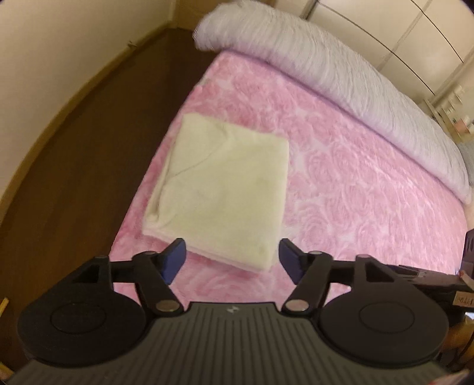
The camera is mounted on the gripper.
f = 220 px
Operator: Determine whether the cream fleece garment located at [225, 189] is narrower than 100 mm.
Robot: No.
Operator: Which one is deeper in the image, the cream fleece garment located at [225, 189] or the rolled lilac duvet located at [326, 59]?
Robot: rolled lilac duvet
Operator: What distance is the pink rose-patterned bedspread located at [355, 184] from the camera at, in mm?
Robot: 568
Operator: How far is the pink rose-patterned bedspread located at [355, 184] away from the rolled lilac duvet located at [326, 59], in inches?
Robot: 19.3
